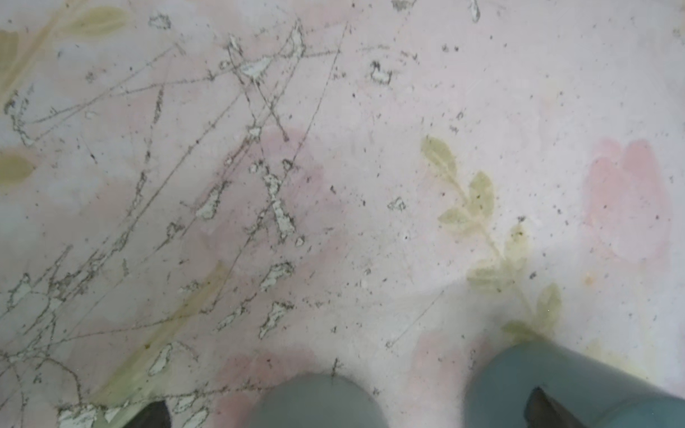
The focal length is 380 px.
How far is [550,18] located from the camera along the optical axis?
0.208 metres

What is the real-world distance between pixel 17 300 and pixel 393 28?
0.218m

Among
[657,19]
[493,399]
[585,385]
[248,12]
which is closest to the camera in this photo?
[585,385]

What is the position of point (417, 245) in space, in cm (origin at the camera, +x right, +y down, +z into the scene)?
(3.9, 1.5, 19.5)

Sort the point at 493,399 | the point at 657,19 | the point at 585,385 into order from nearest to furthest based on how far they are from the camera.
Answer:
the point at 585,385
the point at 493,399
the point at 657,19

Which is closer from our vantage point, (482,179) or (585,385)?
(585,385)

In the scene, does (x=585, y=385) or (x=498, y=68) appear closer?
(x=585, y=385)

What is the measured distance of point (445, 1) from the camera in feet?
0.663

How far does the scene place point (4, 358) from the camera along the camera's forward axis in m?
0.174

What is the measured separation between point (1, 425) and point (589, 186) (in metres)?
0.308

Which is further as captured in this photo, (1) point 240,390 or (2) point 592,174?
(2) point 592,174

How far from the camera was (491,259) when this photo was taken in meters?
0.198

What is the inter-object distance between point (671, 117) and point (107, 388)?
326mm

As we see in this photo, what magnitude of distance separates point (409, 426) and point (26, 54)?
249mm

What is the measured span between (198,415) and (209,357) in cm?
2.5

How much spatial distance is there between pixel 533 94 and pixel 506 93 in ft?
0.051

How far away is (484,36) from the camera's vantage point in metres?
0.203

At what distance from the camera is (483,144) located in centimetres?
20.1

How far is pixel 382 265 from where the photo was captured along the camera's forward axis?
0.632 ft

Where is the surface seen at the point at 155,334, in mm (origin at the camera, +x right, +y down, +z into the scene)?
(-88, 53, 181)

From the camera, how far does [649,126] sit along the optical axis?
0.211 meters

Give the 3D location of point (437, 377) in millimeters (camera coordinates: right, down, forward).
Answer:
(49, 78, 193)

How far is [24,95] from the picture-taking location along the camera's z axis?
18.0cm
